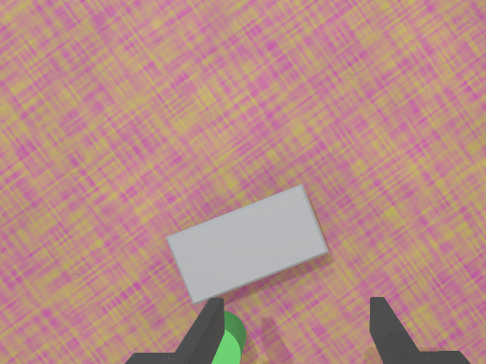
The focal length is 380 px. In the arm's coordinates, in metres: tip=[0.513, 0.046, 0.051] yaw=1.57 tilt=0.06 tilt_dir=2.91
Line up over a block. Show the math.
Block: pixel (247, 244)
Going straight down, the gripper lands at: (295, 278)
Offset right in the picture: about -0.026 m
Offset up in the picture: about 0.023 m
Picture right, in the arm's axes = (cos(yaw), sin(yaw)) = (cos(1.57), sin(1.57)) = (0.001, 1.000)
Picture up, in the arm's axes = (-sin(yaw), cos(yaw)) = (-1.000, 0.001)
Move = offset right * picture right + offset up * picture up = -0.026 * (0.001, 1.000) + 0.023 * (-1.000, 0.001) = (-0.023, -0.026) m
Goal = tip + move = (0.513, 0.046) + (-0.023, -0.026) = (0.490, 0.020) m
Length of the move = sqrt((-0.023)^2 + (-0.026)^2) = 0.035 m
Lined up already (within 0.02 m)? 0.035 >= 0.02, so no
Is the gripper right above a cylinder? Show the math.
Cylinder: pixel (227, 350)
Going straight down, the gripper lands at: (295, 278)
Offset right in the picture: about -0.036 m
Offset up in the picture: about -0.032 m
Picture right, in the arm's axes = (cos(yaw), sin(yaw)) = (cos(1.57), sin(1.57)) = (0.001, 1.000)
Picture up, in the arm's axes = (-sin(yaw), cos(yaw)) = (-1.000, 0.001)
Move = offset right * picture right + offset up * picture up = -0.036 * (0.001, 1.000) + (-0.032) * (-1.000, 0.001) = (0.032, -0.036) m
Goal = tip + move = (0.513, 0.046) + (0.032, -0.036) = (0.545, 0.010) m
Length of the move = sqrt(0.032^2 + (-0.036)^2) = 0.048 m
Lined up (within 0.02 m)? 0.048 >= 0.02, so no
